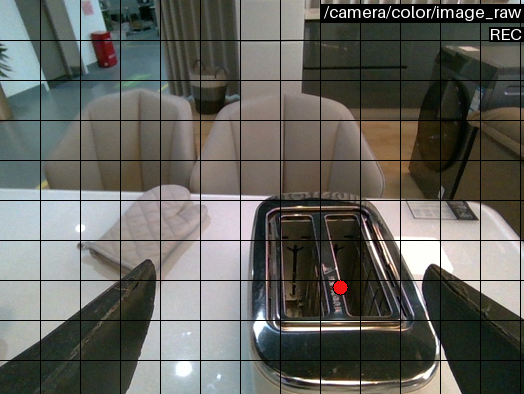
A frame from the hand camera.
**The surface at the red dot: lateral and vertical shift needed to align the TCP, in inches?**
2.5 inches to the right, 5.7 inches down.

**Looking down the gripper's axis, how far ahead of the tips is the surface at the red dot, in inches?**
5.5 inches.

